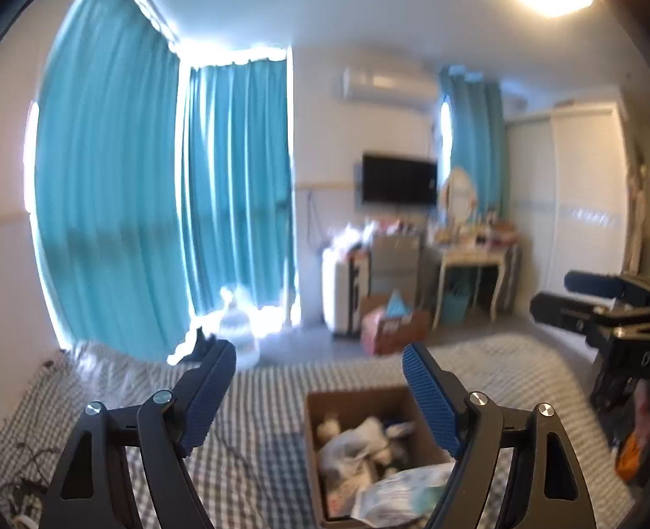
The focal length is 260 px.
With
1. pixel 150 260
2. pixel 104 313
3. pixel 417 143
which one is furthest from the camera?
pixel 417 143

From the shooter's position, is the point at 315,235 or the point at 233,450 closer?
the point at 233,450

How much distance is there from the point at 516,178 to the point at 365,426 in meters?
2.879

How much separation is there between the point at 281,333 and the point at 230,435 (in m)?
1.746

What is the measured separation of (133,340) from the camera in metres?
1.090

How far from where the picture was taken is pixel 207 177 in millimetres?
1965

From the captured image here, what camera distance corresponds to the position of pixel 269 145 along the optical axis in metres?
2.001

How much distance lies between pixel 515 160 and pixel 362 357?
2.485 m

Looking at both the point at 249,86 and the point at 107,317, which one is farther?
the point at 249,86

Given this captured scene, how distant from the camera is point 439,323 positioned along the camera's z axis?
6.837ft

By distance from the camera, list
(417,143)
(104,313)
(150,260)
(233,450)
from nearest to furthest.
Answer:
(233,450) < (104,313) < (150,260) < (417,143)

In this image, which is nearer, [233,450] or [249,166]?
[233,450]

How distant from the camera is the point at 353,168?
2070 mm

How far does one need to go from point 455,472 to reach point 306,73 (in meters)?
2.442

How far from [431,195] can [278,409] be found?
2.200 meters

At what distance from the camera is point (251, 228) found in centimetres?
212.3

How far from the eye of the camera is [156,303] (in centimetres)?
139.5

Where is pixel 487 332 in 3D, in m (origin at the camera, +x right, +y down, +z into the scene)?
(1.396, 0.562, 1.894)

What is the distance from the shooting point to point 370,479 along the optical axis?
0.908ft

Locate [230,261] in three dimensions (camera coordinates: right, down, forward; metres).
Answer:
(-0.809, -0.030, 2.172)

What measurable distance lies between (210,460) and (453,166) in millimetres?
2581

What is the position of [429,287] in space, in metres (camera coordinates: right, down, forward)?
(0.918, 0.192, 2.186)

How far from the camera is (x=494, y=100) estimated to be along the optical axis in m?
1.945
